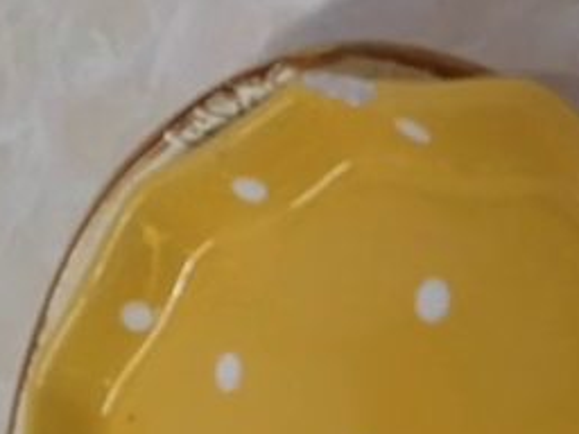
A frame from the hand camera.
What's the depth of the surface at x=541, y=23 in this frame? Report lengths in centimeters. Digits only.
22.5
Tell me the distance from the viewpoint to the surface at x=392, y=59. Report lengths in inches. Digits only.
8.0
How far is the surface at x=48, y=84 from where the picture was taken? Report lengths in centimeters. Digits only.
33.6
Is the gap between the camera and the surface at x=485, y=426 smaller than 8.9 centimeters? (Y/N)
N
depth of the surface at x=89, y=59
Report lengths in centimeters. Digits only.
32.4
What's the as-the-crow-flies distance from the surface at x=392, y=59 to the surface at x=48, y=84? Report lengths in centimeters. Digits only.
16.1
